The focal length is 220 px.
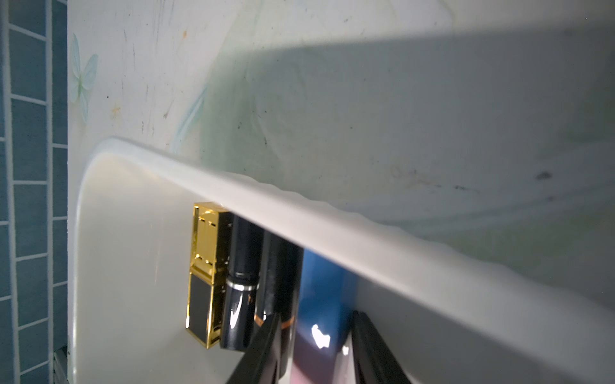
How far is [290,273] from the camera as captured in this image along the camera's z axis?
9.4 centimetres

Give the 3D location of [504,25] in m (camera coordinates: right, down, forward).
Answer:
(0.064, -0.054, 0.072)

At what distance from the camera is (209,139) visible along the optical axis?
153 mm

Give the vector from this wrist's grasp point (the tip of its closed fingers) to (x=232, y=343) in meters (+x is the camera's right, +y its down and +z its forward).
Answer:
(-0.038, 0.014, 0.008)

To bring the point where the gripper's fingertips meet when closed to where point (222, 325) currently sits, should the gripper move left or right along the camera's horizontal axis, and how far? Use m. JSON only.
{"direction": "left", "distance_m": 0.045}

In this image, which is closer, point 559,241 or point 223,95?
point 559,241

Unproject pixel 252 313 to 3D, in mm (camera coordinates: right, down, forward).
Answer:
(-28, 51, 104)

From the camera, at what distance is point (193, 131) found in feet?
0.534

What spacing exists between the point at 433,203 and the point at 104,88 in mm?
351

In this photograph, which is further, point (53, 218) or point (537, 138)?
point (53, 218)

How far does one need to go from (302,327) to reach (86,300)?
0.113 metres

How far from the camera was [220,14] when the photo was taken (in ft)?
0.468

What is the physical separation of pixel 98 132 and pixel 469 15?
366 millimetres

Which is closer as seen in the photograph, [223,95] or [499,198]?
[499,198]

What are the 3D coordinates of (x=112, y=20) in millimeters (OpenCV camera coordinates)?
(-211, -178, 230)

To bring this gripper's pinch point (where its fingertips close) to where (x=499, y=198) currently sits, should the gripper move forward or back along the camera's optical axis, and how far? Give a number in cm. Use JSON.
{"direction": "back", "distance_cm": 2.1}

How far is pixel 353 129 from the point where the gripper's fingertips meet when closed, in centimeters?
8.3

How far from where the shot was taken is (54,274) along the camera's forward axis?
41.0 centimetres

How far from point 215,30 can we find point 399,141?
14.4cm

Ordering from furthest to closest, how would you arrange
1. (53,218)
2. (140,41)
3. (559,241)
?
(53,218) → (140,41) → (559,241)

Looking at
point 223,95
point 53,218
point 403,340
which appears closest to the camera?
point 403,340

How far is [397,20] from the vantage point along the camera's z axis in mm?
88

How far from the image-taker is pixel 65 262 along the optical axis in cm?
41.9

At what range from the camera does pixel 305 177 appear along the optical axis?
4.44 inches

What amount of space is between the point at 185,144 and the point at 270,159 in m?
0.089

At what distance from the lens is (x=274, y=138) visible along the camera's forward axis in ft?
0.403
